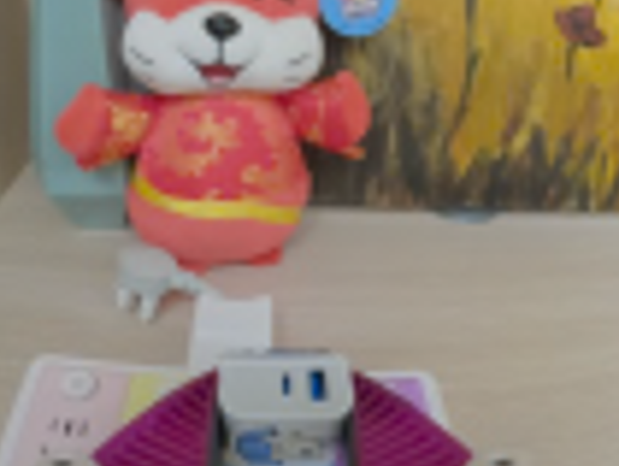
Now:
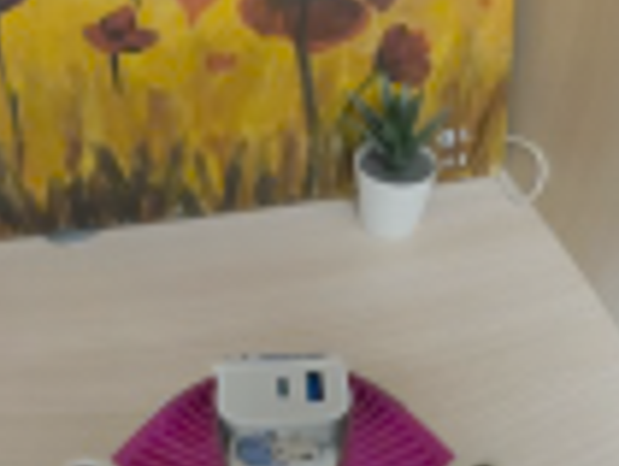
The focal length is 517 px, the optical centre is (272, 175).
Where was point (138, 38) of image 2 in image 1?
[593, 35]
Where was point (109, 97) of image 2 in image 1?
[558, 81]
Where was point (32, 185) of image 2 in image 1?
[458, 152]
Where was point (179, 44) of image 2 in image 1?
[618, 51]
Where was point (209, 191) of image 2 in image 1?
[600, 189]
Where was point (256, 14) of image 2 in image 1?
out of view
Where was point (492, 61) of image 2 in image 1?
out of view
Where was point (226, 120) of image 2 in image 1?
out of view
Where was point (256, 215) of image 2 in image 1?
out of view
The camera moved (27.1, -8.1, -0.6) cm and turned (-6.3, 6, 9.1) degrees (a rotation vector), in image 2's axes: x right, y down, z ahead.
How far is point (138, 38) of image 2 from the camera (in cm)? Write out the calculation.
Same point in image 1: (593, 35)
Lens distortion: too large to triangulate
Depth ≈ 32.9 cm
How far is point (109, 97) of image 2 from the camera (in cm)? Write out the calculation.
Same point in image 1: (558, 81)
Lens distortion: too large to triangulate
Depth ≈ 34.4 cm
